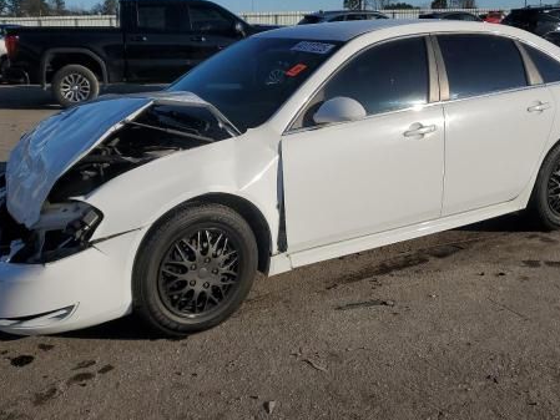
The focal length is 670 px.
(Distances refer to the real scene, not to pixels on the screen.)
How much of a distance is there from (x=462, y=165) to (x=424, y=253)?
72cm

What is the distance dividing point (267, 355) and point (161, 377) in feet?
1.73

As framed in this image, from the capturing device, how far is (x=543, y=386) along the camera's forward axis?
304 centimetres

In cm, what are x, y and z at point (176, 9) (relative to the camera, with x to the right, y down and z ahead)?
(-189, -367, 1216)

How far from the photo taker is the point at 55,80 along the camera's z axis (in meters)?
11.8

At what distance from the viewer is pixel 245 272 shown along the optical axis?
11.8 feet

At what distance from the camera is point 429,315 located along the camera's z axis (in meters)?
3.76

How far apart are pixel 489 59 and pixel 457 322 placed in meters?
1.96

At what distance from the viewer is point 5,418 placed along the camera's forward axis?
2882mm

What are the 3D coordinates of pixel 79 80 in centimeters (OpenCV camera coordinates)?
(-358, -231, 1191)

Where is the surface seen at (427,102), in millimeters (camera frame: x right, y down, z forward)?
(928, -676, 4217)

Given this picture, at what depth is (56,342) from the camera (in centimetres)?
353

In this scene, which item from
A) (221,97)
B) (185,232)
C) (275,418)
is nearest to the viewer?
(275,418)

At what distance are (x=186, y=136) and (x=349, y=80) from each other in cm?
108

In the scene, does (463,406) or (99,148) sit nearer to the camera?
(463,406)

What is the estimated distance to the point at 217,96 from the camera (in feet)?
14.3

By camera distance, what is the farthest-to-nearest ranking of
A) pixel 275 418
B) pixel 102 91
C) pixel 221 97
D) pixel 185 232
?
pixel 102 91
pixel 221 97
pixel 185 232
pixel 275 418

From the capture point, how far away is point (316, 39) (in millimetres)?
4339

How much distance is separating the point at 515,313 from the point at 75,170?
99.3 inches

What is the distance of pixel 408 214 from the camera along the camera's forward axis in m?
4.17

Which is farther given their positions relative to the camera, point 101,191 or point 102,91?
point 102,91

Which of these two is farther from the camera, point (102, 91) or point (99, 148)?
point (102, 91)

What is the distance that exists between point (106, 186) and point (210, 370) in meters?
1.01
